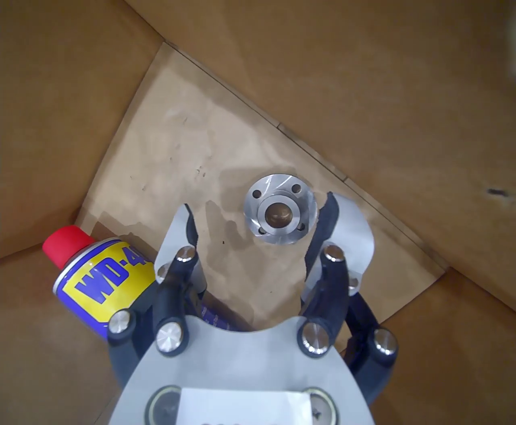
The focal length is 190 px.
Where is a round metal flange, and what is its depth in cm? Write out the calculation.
Pixel: (279, 213)
Opposite edges: (280, 174), (280, 244)
Size in the image = 244 − 174 = 70 px
Real size ≈ 5.3 cm
Depth = focal length × real size ÷ size in the image = 190 × 5.3 ÷ 70 = 14.4 cm
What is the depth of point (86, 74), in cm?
11.4
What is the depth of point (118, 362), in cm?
6.1
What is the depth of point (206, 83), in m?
0.14
